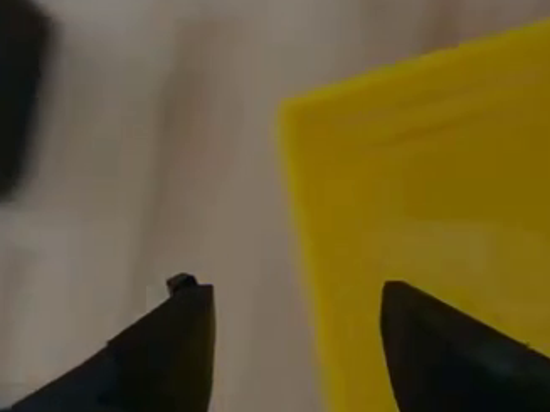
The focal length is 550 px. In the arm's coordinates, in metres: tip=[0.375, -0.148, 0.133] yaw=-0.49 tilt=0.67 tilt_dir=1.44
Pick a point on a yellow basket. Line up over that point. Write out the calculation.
Yellow basket: at (507, 246)
Where the gripper would land: (369, 341)
Offset right in the picture ≈ 0.062 m
Offset up in the picture ≈ 0.040 m
Picture right, in the arm's axes = (cos(yaw), sin(yaw)) = (cos(-0.49), sin(-0.49)) = (0.882, -0.471)
Picture up, in the arm's axes = (-sin(yaw), cos(yaw)) = (0.471, 0.882)
Move = offset right · picture right + offset up · picture up = 0.062 · (0.882, -0.471) + 0.040 · (0.471, 0.882) = (0.074, 0.006) m
Goal = tip + move = (0.375, -0.148) + (0.074, 0.006) = (0.449, -0.142) m
Length of the move = √(0.074² + 0.006²) = 0.074 m
Lined up before the move (within 0.02 m)? 0.074 ≥ 0.02, so no
